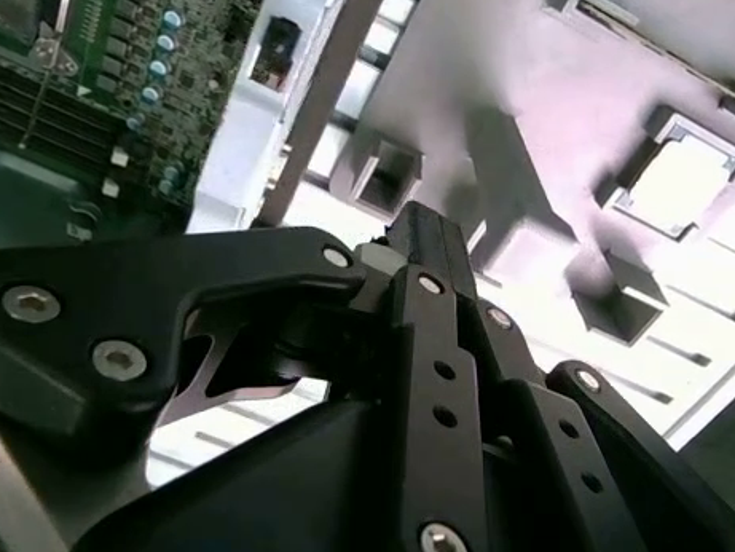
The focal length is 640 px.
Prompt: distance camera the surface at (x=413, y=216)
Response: 0.155 m.

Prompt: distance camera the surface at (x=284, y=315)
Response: 0.106 m.

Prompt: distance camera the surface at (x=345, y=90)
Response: 0.350 m.

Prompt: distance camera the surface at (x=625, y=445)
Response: 0.104 m.

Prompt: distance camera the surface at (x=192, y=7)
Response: 0.313 m.

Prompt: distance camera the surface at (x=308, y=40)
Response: 0.175 m.

